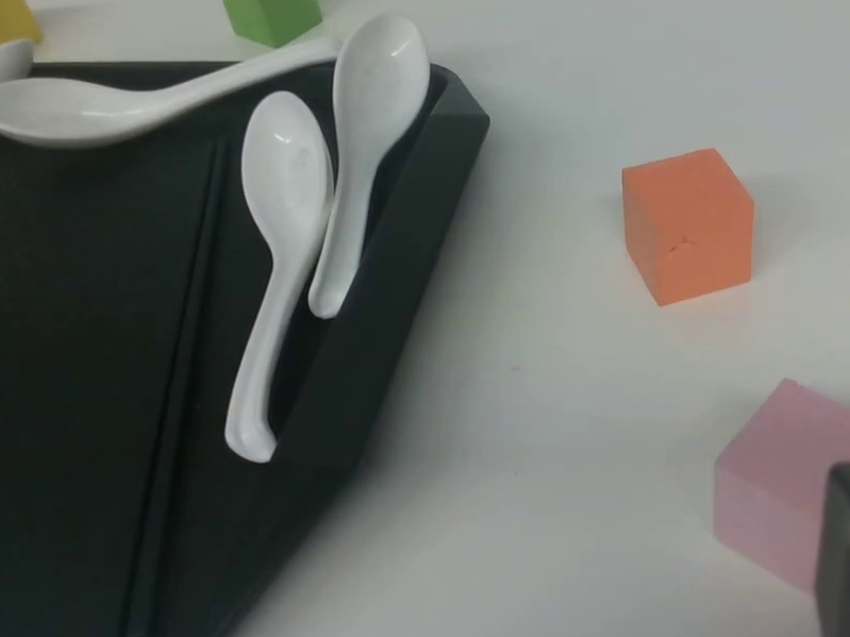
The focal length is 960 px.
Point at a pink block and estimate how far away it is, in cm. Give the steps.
Location: (803, 433)
Endpoints: (743, 554), (844, 408)
Span in pixels = √((844 - 743)² + (554 - 408)²) = 178 px
Actual span ≈ 4.5 cm
Distance = focal length · actual span / span in pixels = 960 · 4.5 / 178 = 24.3 cm
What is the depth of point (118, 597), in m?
0.259
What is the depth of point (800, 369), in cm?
29.3
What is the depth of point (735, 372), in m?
0.296
